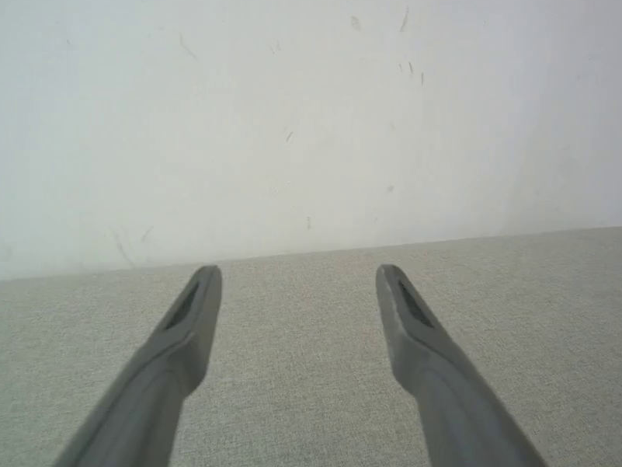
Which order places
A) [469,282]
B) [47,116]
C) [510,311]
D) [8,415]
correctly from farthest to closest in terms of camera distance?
[47,116] > [469,282] > [510,311] > [8,415]

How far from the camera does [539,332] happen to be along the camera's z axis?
1.006 feet

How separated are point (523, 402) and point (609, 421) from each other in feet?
0.168

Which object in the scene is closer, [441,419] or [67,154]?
[441,419]

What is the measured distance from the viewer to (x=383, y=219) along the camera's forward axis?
24.06 inches

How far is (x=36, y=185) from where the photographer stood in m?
0.479

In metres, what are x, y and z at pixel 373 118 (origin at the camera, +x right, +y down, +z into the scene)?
(0.086, -0.159, 0.526)

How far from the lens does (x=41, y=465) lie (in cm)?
21.5

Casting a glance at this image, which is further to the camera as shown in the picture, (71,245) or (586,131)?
(586,131)

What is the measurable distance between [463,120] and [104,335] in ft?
1.719

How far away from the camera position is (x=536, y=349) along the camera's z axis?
11.45 inches

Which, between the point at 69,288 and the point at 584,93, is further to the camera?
the point at 584,93

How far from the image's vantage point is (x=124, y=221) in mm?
525

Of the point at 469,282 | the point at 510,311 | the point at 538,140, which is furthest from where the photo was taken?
the point at 538,140

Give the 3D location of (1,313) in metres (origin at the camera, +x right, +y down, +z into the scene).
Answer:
(-0.293, 0.076, 0.359)

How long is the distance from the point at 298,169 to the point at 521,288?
314 millimetres

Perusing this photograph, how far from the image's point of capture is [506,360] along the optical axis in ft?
0.921

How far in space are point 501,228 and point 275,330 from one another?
50.8 cm

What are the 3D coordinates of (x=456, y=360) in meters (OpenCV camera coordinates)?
(0.027, 0.024, 0.072)

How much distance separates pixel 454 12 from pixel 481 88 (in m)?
0.115

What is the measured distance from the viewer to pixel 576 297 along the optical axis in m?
0.350

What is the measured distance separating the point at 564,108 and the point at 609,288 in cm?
34.6

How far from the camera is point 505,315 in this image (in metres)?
0.327
